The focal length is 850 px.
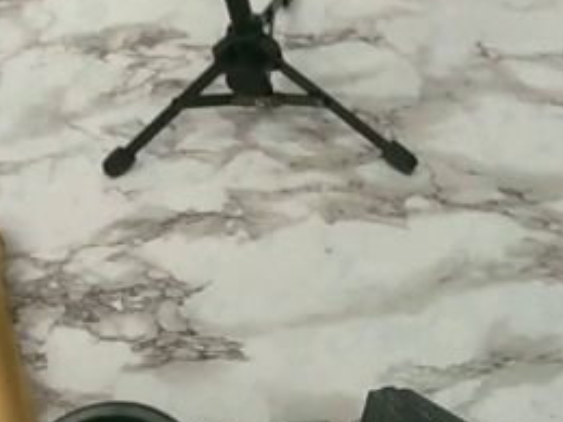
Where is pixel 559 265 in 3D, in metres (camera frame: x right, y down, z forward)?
(0.147, 0.030, 0.479)

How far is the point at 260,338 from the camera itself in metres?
0.480

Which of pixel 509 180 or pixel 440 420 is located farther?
pixel 509 180

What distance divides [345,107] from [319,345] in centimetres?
14.8

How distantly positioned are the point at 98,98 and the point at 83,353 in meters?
0.214

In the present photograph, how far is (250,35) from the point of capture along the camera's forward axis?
0.526 m

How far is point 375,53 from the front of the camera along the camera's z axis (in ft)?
1.970

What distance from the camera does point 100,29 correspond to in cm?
67.1

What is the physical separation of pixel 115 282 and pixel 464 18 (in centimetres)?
29.3

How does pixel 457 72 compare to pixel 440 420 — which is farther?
pixel 457 72

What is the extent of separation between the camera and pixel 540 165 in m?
0.520

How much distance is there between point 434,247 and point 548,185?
0.246 ft

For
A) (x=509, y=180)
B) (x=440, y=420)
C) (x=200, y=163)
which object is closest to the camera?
(x=440, y=420)

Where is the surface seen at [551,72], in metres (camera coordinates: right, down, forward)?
(0.163, -0.083, 0.563)

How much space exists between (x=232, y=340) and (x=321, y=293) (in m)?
0.057

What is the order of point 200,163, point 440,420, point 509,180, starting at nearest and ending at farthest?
point 440,420 → point 509,180 → point 200,163

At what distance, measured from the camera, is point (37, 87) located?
0.644m

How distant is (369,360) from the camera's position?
0.461m

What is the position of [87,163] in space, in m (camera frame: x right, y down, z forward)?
(-0.135, -0.033, 0.586)

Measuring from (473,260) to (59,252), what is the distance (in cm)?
25.4

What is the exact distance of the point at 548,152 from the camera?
1.726 ft

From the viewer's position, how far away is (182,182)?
1.834 feet
